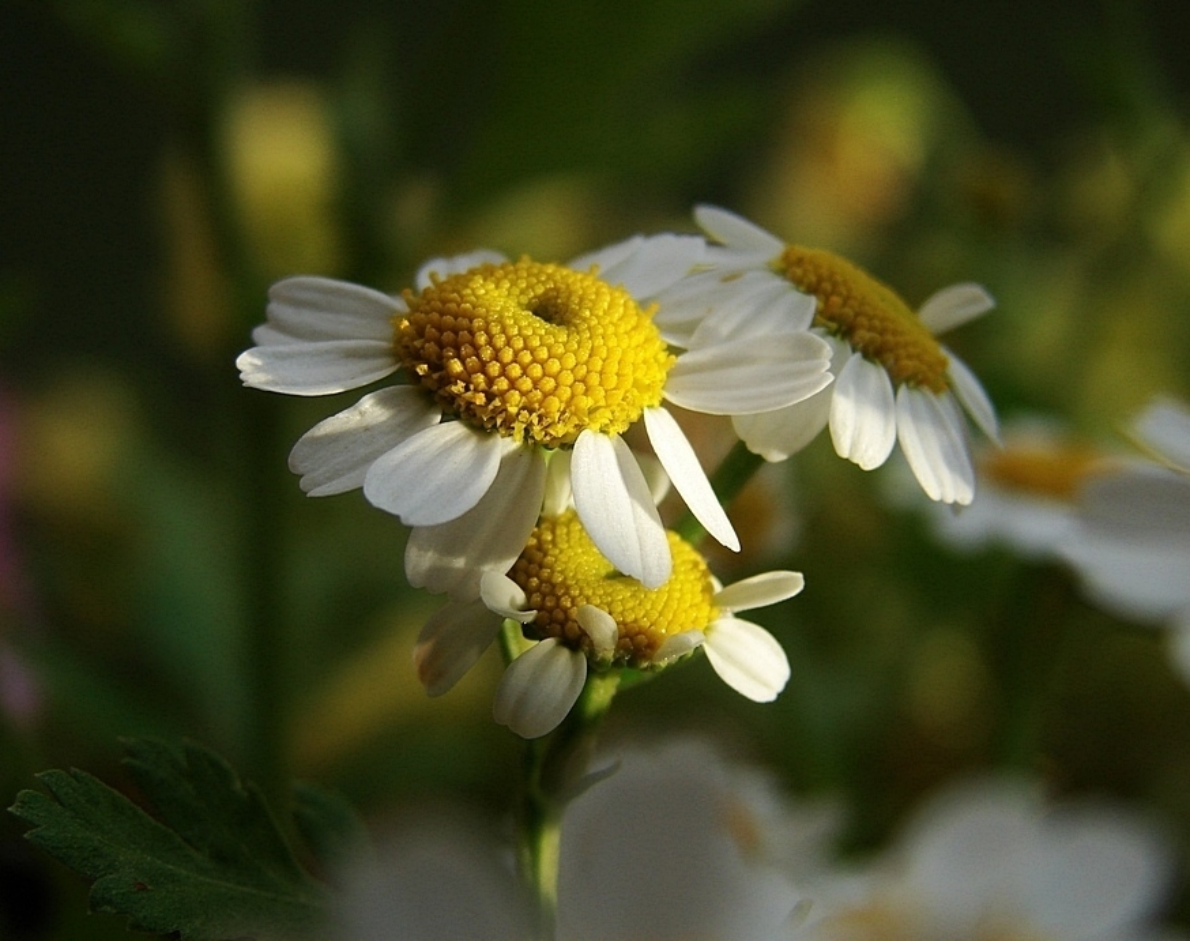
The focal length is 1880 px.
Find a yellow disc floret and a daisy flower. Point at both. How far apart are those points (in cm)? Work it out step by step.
Yellow disc floret: pixel (534, 352), depth ≈ 5.8 cm
Daisy flower: pixel (515, 398), depth ≈ 5.7 cm
Gap across the image ≈ 0.2 cm
Depth gap = 5.8 − 5.7 = 0.1 cm
Total distance = √(gap across the image² + depth gap²) = √(0.2² + 0.1²) = 0.2 cm
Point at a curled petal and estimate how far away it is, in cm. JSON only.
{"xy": [618, 508], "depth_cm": 5.5}
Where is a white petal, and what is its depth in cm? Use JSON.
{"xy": [316, 367], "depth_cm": 5.8}
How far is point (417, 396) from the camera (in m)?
0.058
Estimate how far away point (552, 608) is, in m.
0.055
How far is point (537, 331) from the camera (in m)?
0.058
